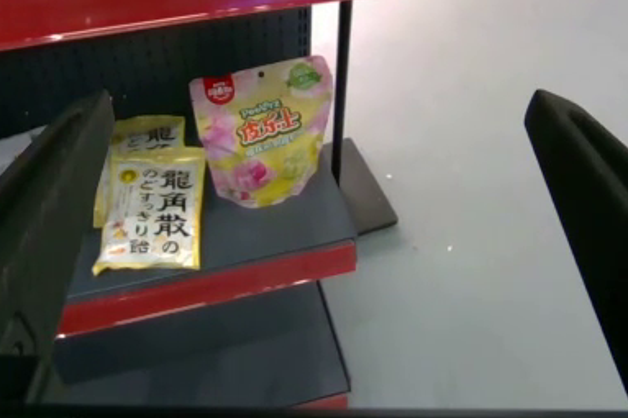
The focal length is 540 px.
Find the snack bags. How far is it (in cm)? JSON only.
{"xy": [154, 210], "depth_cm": 71.3}
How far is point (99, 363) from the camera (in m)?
0.996
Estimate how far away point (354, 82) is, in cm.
174.6
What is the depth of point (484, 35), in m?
1.911
